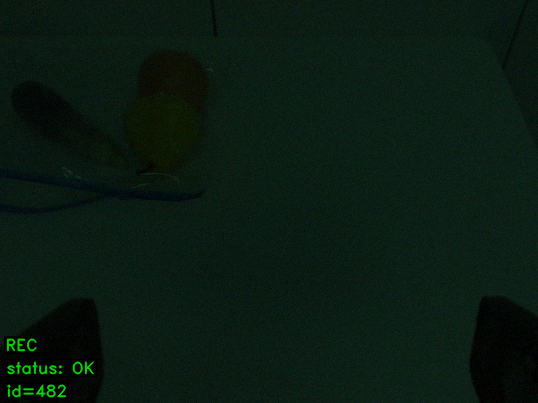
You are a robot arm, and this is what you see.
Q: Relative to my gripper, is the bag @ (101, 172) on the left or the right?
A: left
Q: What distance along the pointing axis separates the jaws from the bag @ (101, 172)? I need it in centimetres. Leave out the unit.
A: 39.9
